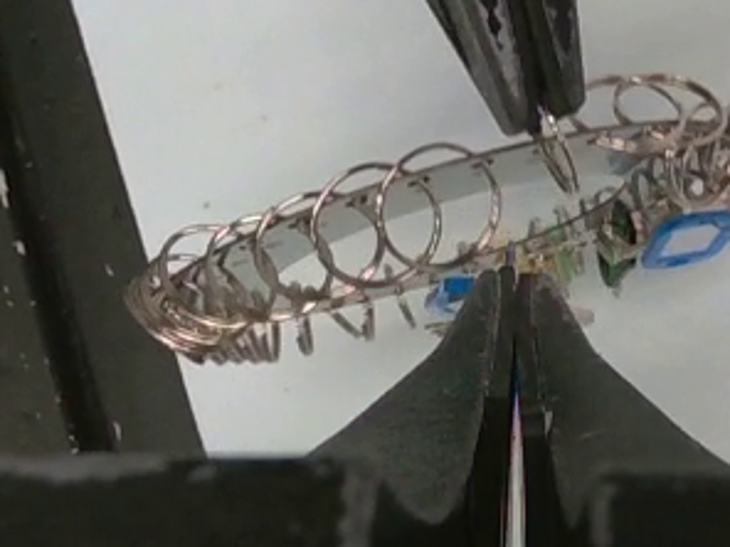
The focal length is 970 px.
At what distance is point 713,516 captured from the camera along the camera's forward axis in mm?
33

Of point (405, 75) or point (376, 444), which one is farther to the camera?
point (405, 75)

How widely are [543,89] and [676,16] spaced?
25.0cm

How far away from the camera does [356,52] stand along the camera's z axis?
0.388 m

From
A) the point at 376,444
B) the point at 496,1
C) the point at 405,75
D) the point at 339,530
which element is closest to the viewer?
the point at 339,530

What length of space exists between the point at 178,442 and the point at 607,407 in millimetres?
304

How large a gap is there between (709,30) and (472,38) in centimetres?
26.6

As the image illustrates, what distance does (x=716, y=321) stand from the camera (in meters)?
0.363

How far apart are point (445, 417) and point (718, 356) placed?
300mm

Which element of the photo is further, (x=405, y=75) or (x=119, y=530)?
(x=405, y=75)

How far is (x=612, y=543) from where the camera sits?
0.036 meters

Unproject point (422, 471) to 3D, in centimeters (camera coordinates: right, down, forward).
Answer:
(0.5, 1.5, 7.7)

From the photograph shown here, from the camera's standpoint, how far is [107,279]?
0.387 m

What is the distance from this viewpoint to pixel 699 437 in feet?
1.171

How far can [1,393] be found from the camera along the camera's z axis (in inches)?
14.91

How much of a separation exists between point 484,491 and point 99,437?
325 millimetres

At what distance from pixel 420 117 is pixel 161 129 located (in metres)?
0.101

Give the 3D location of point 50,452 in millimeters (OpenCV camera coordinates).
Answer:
(-110, 63, 375)

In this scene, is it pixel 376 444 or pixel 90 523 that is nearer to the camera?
pixel 90 523

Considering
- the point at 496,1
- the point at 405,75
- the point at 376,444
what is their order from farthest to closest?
1. the point at 405,75
2. the point at 496,1
3. the point at 376,444

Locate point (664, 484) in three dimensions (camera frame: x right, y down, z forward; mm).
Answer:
(11, 7, 33)

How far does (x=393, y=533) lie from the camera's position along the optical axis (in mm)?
43

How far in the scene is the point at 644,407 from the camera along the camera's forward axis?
9.0cm
